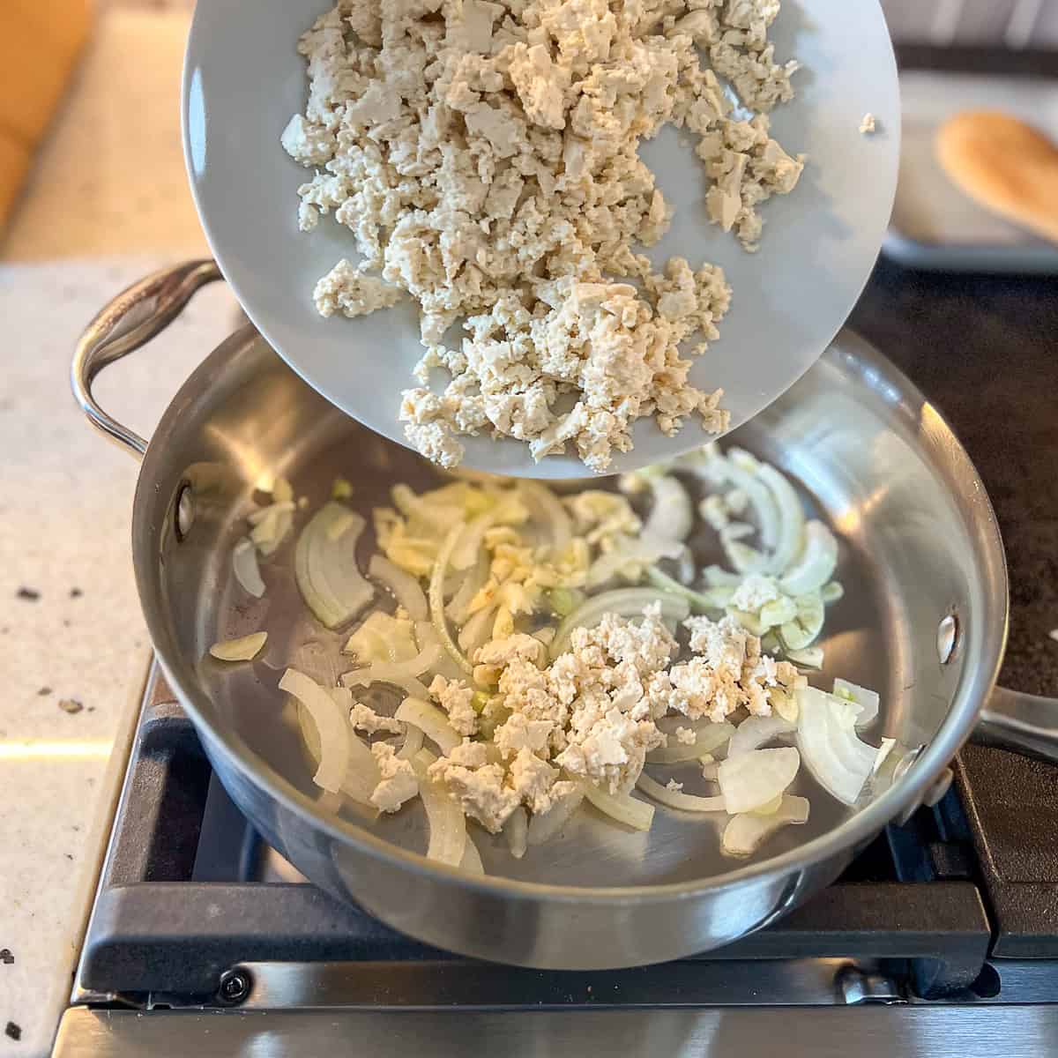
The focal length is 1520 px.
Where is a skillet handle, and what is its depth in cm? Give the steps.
Location: (131, 334)
Endpoints: (85, 413), (175, 264)
Apparent size = sqrt((175 - 85)^2 + (413 - 264)^2) = 174 px
True size: about 6.2 cm
Distance from the camera = focal length * true size / apparent size = 1520 * 6.2 / 174 = 54.2 cm
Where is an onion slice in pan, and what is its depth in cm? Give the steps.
Location: (324, 728)
Endpoints: (295, 668), (340, 787)
Apparent size = sqrt((340 - 295)^2 + (787 - 668)^2) = 127 px
True size: about 4.3 cm
Distance from the camera = focal length * true size / apparent size = 1520 * 4.3 / 127 = 51.5 cm
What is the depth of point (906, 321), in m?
0.623
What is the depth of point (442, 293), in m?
0.499
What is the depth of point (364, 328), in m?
0.515
